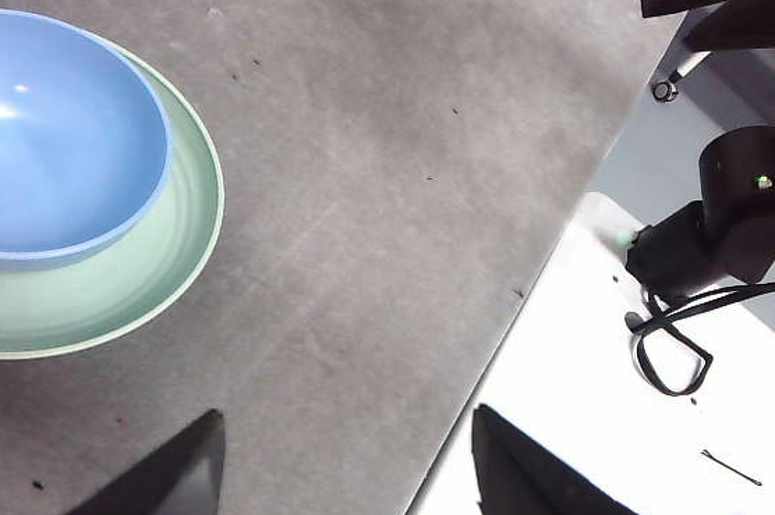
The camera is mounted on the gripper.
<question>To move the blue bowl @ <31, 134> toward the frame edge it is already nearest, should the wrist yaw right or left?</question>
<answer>Right</answer>
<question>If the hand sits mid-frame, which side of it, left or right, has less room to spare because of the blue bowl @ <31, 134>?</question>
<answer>Left</answer>
